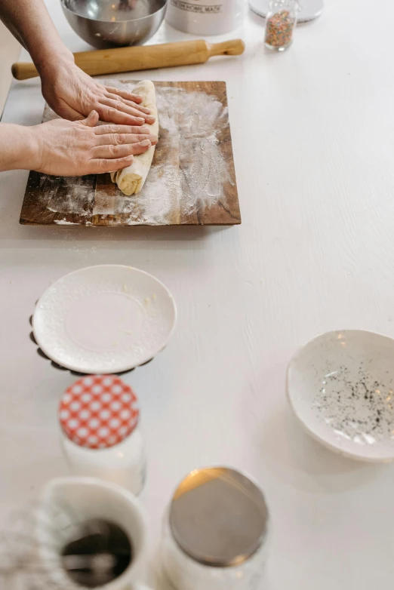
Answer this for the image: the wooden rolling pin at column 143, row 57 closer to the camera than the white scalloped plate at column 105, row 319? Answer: no
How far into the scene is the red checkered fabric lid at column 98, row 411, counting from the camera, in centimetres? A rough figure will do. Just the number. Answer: 83
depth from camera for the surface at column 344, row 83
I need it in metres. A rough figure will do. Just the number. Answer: 1.60
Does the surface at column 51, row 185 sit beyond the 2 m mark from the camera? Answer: no
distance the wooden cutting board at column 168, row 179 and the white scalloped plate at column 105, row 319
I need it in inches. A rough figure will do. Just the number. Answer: 12
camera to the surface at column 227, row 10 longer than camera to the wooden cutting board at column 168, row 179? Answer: yes
